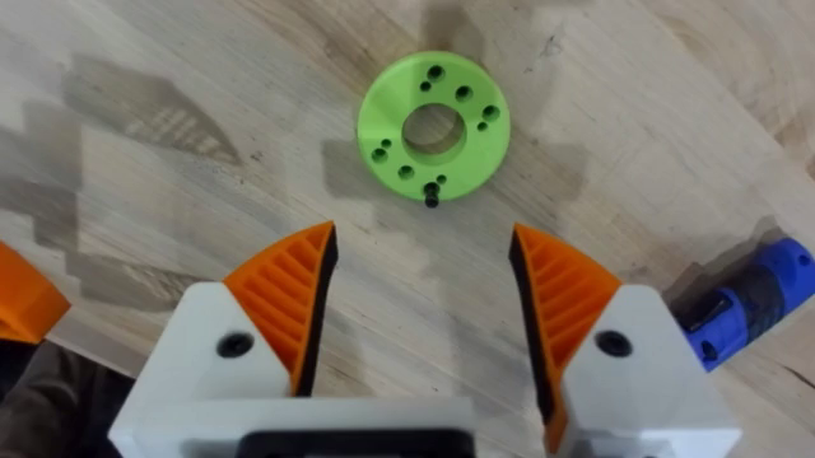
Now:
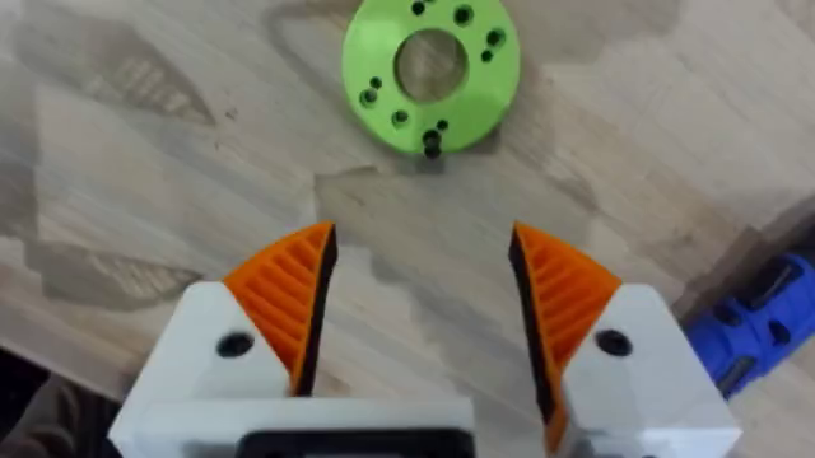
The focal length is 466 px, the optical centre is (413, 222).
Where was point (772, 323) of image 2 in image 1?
[704, 344]
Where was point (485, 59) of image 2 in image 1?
[481, 128]
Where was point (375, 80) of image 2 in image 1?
[385, 141]
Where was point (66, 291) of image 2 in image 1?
[102, 295]
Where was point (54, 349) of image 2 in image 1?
[89, 341]
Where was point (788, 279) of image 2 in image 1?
[722, 308]
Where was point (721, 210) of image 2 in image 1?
[672, 249]
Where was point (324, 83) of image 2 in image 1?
[339, 134]
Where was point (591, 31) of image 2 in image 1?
[573, 103]
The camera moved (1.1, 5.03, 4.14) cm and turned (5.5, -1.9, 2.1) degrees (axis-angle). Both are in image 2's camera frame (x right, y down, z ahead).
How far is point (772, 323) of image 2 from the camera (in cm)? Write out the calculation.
In image 1: (704, 344)
Lens distortion: small
Corrected for the turn = (704, 344) rotated by (-5.5, 1.9, -2.1) degrees = (741, 385)
Disparity in y = 385 − 323 = 62 px
Pixels from centre = 385 − 222 = 163 px
Depth = (focal length × move down − pixels from centre × move ahead) / disparity = (466 × 5.03 − 163 × 4.14) / 62 = (2343.98 − 674.82) / 62 = 1669.16 / 62 = 26.9 cm
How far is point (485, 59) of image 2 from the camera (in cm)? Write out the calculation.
In image 1: (481, 128)
Lens distortion: small
Corrected for the turn = (481, 128) rotated by (-5.5, 1.9, -2.1) degrees = (493, 171)
Disparity in y = 171 − 59 = 112 px
Pixels from centre = 171 − 222 = -51 px
Depth = (focal length × move down − pixels from centre × move ahead) / disparity = (466 × 5.03 − (-51) × 4.14) / 112 = (2343.98 − (-211.14)) / 112 = 2555.12 / 112 = 22.8 cm
